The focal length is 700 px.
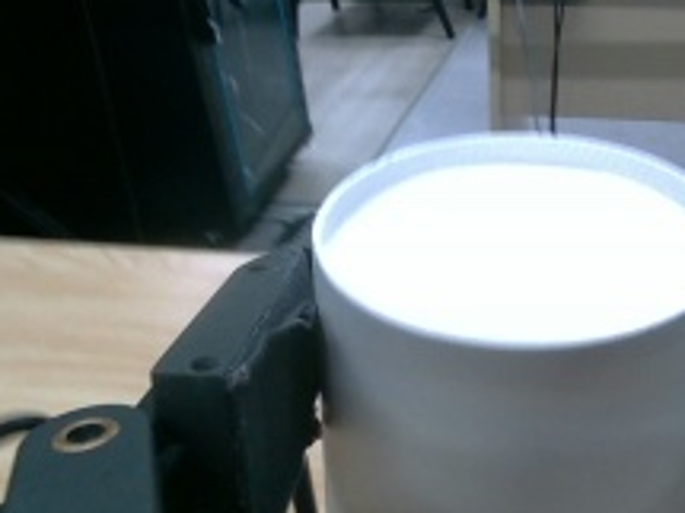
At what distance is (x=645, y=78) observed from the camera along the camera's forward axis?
1328 mm

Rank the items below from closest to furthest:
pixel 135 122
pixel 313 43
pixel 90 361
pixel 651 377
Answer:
1. pixel 651 377
2. pixel 90 361
3. pixel 135 122
4. pixel 313 43

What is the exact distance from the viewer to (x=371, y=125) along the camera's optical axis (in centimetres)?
230.0

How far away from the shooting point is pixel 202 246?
1.638 metres

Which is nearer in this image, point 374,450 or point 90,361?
point 374,450

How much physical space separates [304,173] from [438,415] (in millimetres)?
1993

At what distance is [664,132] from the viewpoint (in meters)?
2.059

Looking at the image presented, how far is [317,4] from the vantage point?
3.678 metres

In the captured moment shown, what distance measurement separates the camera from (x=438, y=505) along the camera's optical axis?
0.076m

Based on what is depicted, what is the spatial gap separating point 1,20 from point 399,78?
156.5cm

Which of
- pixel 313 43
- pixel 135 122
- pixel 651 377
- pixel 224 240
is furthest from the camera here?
pixel 313 43

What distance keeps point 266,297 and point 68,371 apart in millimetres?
374

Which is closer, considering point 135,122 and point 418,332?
point 418,332

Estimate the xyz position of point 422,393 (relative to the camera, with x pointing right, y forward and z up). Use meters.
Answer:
(0.008, 0.071, -0.014)

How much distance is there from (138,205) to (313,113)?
1.057 metres

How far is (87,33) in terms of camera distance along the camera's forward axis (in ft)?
4.285

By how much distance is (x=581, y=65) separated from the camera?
1357mm

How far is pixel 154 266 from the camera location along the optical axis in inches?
20.13

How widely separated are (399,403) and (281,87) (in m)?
1.928

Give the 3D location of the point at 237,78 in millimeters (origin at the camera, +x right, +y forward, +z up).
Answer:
(-232, 1650, 409)

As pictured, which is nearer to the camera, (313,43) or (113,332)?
(113,332)

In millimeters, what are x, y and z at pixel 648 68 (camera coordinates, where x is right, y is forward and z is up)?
(615, 1316, 381)

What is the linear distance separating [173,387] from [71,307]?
0.440 metres
